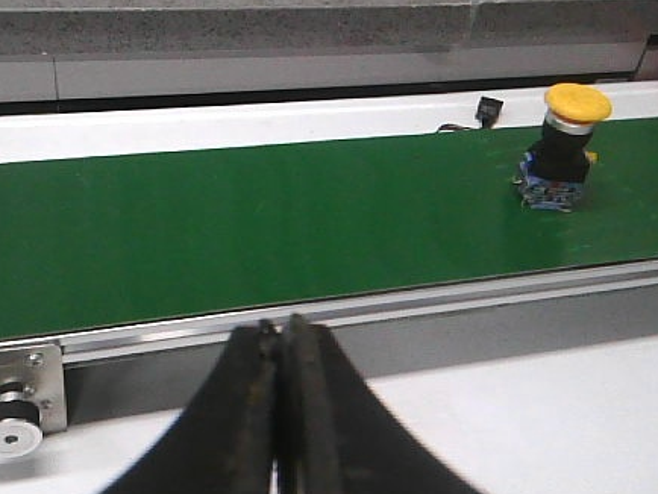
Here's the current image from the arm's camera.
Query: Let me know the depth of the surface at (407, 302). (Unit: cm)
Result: That's 41.3 centimetres.
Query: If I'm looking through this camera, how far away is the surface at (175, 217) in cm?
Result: It's 43.3 centimetres away.
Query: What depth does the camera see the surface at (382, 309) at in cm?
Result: The surface at (382, 309) sits about 41.3 centimetres away.
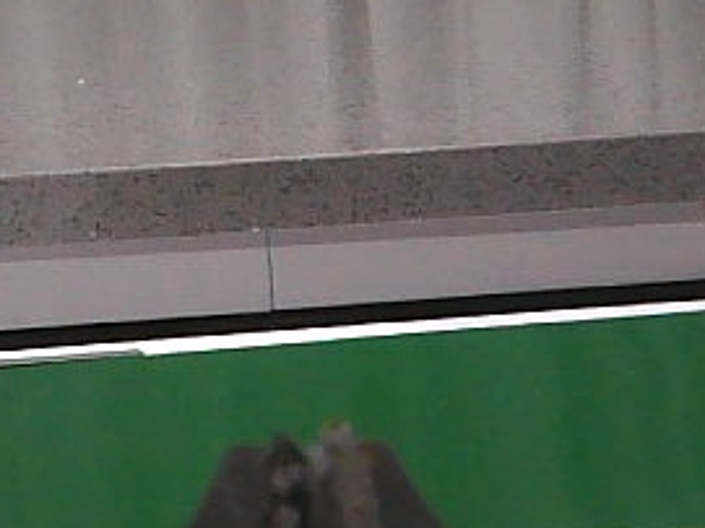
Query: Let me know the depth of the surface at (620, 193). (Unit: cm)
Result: That's 66.9 centimetres.
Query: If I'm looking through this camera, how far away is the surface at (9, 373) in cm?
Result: It's 48.3 centimetres away.
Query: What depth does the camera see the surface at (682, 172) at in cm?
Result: The surface at (682, 172) sits about 66.6 centimetres away.
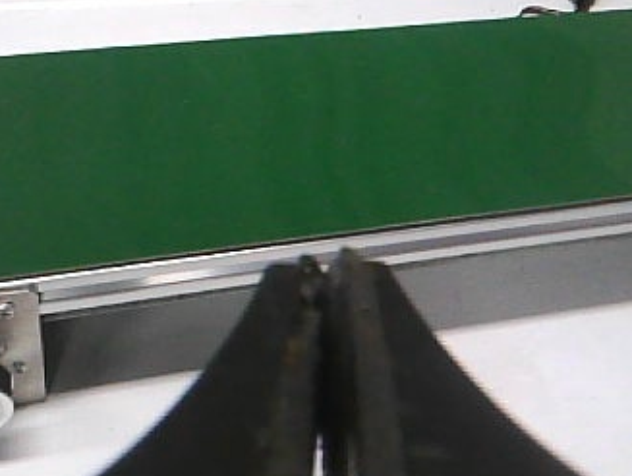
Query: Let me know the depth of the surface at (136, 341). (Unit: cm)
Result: That's 43.8 centimetres.
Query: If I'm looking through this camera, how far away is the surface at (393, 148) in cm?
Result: It's 43.6 centimetres away.
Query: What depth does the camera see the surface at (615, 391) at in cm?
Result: The surface at (615, 391) sits about 43.8 centimetres away.
